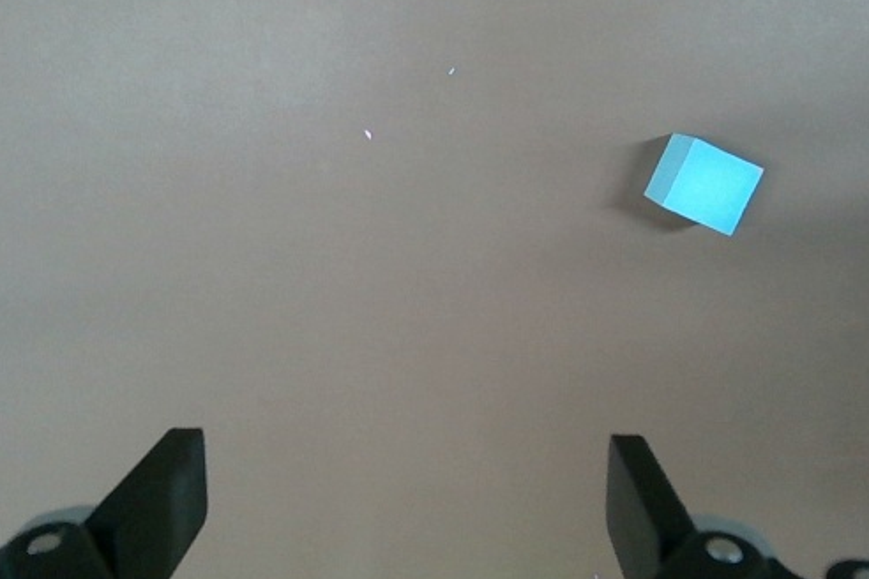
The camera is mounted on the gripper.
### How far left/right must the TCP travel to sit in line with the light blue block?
21 cm right

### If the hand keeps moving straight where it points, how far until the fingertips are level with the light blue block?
roughly 38 cm

